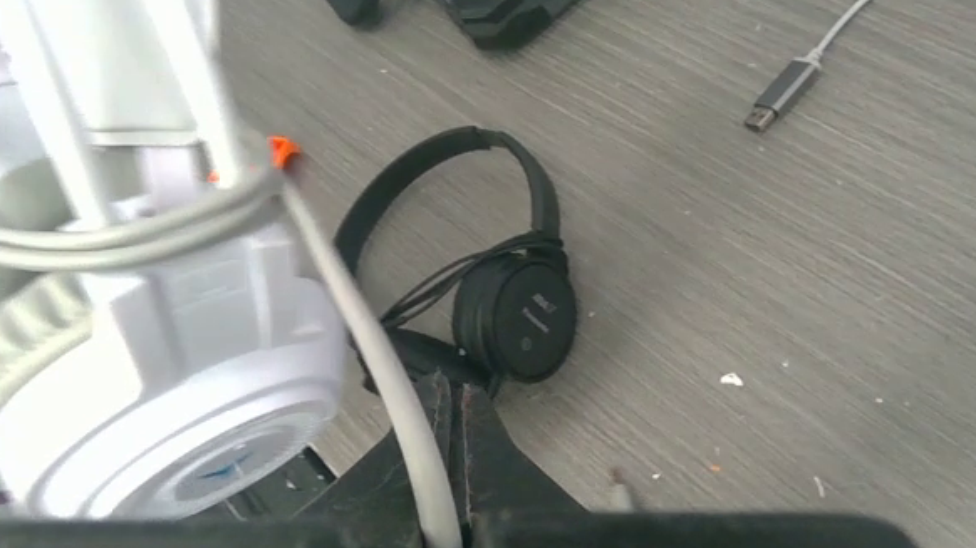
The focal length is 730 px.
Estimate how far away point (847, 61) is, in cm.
39.8
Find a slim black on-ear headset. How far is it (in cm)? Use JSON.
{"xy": [517, 307], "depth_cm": 37.2}
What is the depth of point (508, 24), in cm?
44.8
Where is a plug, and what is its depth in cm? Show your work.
Location: (797, 76)
Endpoints: (751, 130), (811, 61)
Span in pixels = √((811 − 751)² + (130 − 61)²) = 91 px
Real span ≈ 4.9 cm
Depth = focal length × real span ÷ span in pixels = 730 × 4.9 ÷ 91 = 39.3 cm
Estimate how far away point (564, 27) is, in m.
0.47
